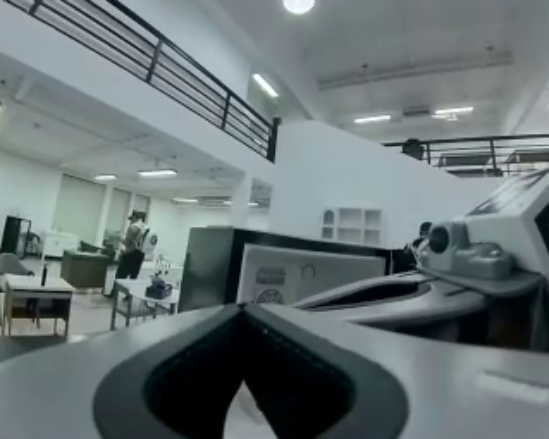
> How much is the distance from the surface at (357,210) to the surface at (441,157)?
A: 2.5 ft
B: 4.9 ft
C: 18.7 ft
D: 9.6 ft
D: 9.6 ft
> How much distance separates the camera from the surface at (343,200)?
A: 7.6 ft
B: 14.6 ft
B: 14.6 ft
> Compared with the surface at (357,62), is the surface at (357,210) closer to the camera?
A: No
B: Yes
B: Yes
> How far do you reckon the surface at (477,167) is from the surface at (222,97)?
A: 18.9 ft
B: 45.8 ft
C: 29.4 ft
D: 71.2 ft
A: 18.9 ft
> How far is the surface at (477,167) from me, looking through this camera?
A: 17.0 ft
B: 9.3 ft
A: 17.0 ft
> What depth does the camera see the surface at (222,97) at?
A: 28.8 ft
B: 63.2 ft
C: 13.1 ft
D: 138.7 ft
C: 13.1 ft
